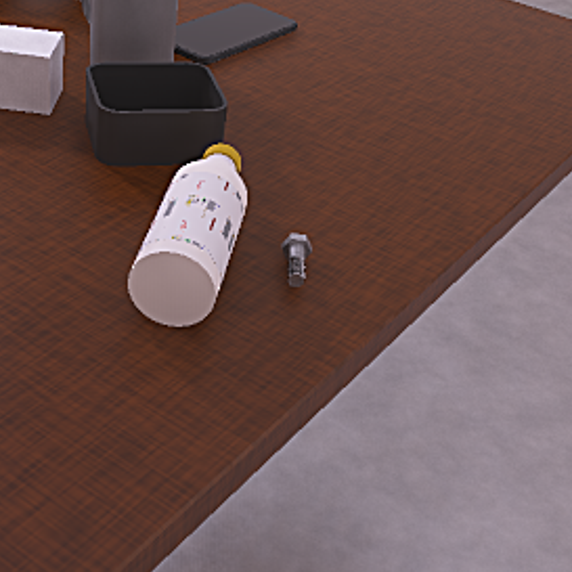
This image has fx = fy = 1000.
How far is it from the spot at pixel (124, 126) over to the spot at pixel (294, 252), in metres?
0.183
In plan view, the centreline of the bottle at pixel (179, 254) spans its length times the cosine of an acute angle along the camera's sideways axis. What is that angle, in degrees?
82
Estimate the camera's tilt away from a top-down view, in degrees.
55
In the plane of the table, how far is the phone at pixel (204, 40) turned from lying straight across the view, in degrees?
53
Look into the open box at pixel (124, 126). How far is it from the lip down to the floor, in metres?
0.044
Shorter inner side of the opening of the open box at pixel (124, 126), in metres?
0.088
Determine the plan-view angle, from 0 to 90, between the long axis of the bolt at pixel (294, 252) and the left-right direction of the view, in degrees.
89
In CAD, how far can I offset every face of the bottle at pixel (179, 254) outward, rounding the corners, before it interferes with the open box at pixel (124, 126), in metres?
0.042
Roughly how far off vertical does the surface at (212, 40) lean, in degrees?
90
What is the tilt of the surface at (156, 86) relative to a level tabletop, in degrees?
90
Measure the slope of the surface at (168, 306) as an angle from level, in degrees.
90
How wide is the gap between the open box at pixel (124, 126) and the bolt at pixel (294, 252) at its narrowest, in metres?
0.136
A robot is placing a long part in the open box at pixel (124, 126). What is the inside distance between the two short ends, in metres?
0.100
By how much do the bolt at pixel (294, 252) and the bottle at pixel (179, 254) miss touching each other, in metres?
0.034
